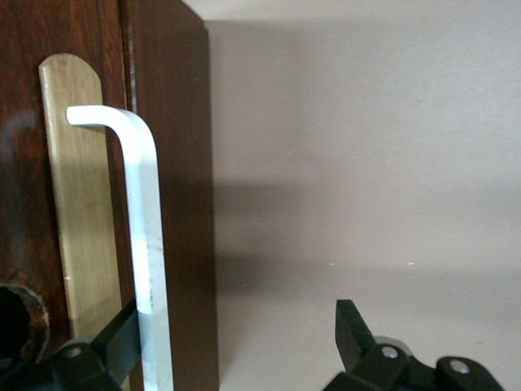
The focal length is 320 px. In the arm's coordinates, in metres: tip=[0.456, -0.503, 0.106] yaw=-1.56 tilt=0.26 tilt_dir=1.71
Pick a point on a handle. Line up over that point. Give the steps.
Handle: pixel (140, 156)
Where the gripper would land: (286, 252)
Offset right in the picture ≈ -0.027 m
Offset up in the picture ≈ 0.083 m
Picture right, in the arm's axes = (cos(yaw), sin(yaw)) = (cos(-1.56), sin(-1.56)) = (0.011, -1.000)
Picture up, in the arm's axes = (-sin(yaw), cos(yaw)) = (1.000, 0.011)
Move = offset right × picture right + offset up × picture up = -0.027 × (0.011, -1.000) + 0.083 × (1.000, 0.011) = (0.083, 0.028) m
Target = tip + move = (0.456, -0.503) + (0.083, 0.028) = (0.539, -0.475) m
Distance to move = √(0.083² + 0.028²) = 0.088 m
Already lined up (within 0.02 m)? 0.088 ≥ 0.02, so no
